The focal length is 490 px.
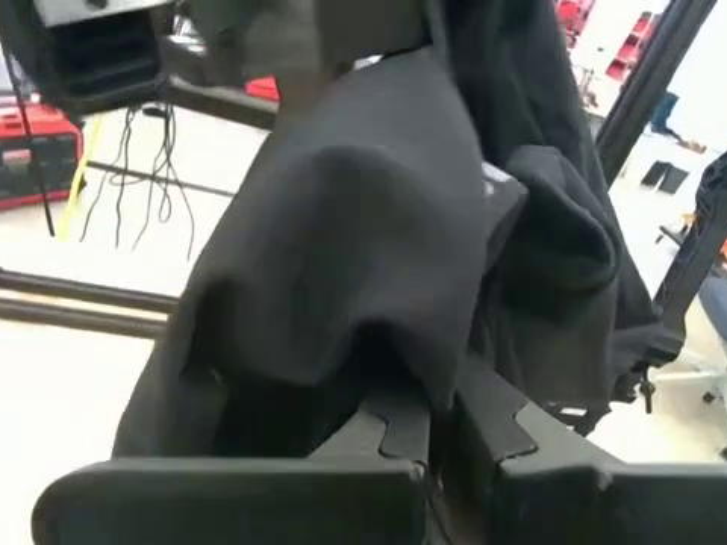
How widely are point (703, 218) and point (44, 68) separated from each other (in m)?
0.771

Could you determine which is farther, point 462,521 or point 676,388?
point 676,388

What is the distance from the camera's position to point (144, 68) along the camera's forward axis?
15.8cm

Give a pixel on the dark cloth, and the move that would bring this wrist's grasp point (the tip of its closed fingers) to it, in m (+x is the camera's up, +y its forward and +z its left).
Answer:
(353, 259), offset (0.023, -0.018, 0.018)

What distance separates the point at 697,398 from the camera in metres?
2.100

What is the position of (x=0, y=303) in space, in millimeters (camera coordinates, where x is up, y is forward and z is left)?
(-38, 620, 444)

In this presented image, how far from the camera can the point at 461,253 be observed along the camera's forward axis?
0.280 ft

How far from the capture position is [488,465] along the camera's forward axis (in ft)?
0.208

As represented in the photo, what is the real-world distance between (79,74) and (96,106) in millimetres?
10

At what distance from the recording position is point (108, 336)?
0.643m

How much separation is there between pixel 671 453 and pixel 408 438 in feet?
7.083

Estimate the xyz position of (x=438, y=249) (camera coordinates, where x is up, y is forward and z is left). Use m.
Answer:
(0.004, 0.086, -0.013)

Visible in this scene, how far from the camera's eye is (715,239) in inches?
26.41

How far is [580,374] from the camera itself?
0.152m

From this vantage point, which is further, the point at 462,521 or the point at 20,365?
the point at 20,365

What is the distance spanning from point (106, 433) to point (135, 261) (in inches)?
12.03

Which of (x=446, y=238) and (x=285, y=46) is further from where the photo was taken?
(x=285, y=46)

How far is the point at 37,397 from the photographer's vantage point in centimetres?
55.3
